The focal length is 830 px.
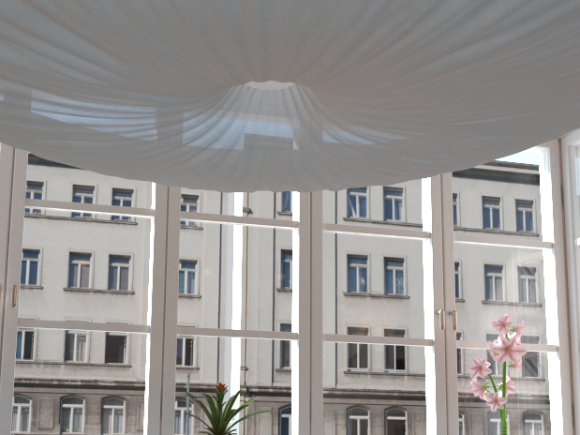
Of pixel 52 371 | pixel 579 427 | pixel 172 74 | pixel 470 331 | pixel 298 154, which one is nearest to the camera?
pixel 172 74

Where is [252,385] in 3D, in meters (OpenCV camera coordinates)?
(-2.44, 11.00, 53.52)

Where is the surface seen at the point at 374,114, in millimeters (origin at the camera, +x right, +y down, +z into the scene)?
(137, -167, 1397)

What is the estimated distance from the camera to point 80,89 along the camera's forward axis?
1.27 meters

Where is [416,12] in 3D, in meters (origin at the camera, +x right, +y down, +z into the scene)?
(0.16, -0.25, 1.08)

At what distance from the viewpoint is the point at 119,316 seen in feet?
188

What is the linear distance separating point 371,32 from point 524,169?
180 feet

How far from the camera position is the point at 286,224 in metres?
3.93

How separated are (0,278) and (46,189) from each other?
5799 cm

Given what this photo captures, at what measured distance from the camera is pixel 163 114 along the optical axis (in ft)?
4.56

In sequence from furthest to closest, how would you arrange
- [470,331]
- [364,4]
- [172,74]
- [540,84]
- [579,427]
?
[470,331]
[579,427]
[540,84]
[172,74]
[364,4]

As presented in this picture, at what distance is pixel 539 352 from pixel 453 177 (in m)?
12.3

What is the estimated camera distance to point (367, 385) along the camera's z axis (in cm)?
5241

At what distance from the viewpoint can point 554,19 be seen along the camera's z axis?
1.13m

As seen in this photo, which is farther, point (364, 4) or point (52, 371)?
point (52, 371)

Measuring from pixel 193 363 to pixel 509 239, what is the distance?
5362 cm

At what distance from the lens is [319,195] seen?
4.00 m

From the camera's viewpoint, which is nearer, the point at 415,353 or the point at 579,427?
the point at 579,427

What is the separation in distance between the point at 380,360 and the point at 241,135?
52.3 m

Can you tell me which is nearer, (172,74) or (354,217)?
(172,74)

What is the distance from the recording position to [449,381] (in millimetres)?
3989

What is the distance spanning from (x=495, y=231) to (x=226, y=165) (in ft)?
175

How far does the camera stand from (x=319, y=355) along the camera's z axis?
3813mm
